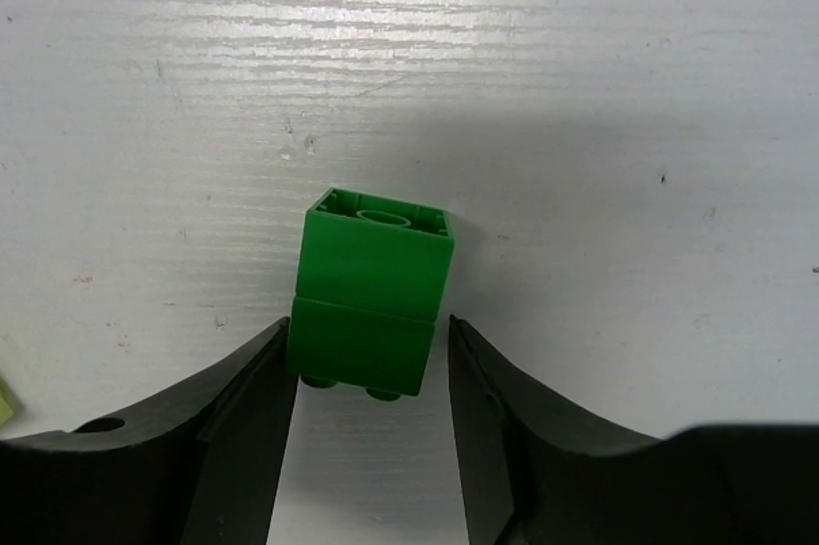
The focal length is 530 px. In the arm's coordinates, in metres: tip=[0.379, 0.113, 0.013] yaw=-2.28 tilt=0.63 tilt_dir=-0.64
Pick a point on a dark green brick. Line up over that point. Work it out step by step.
Dark green brick: at (374, 267)
Where the gripper would land: (372, 332)
Error right in the image ~ 0.004 m
Error up in the image ~ 0.026 m
Image right, in the arm's axes = (cos(yaw), sin(yaw)) = (cos(-2.28), sin(-2.28)) = (-0.651, -0.759)
Image up, in the arm's axes = (-sin(yaw), cos(yaw)) = (0.759, -0.651)
Move = error right * image right + error up * image up = 0.004 * (-0.651, -0.759) + 0.026 * (0.759, -0.651) = (0.017, -0.020) m
Goal = tip + move = (0.379, 0.113) + (0.017, -0.020) = (0.396, 0.093) m
Distance to move = sqrt(0.017**2 + (-0.020)**2) = 0.026 m
Lined up before moving (within 0.02 m)? 0.026 >= 0.02, so no
